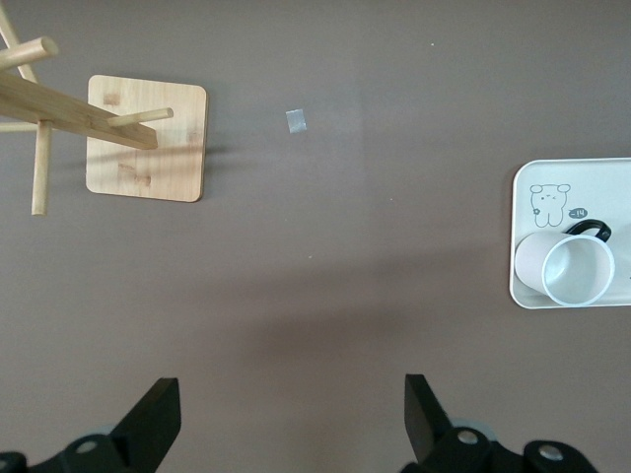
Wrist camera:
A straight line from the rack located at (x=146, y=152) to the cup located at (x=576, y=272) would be 639 millimetres long.
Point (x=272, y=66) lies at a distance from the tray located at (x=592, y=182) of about 489 millimetres.
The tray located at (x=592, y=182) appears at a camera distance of 552 millimetres.
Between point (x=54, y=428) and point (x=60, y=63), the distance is 538 millimetres.
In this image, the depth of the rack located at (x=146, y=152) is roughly 527 millimetres.
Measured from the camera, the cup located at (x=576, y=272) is 554 millimetres away.
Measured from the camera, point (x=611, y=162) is 548 millimetres away.
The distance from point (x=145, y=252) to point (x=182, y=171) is 131 millimetres.
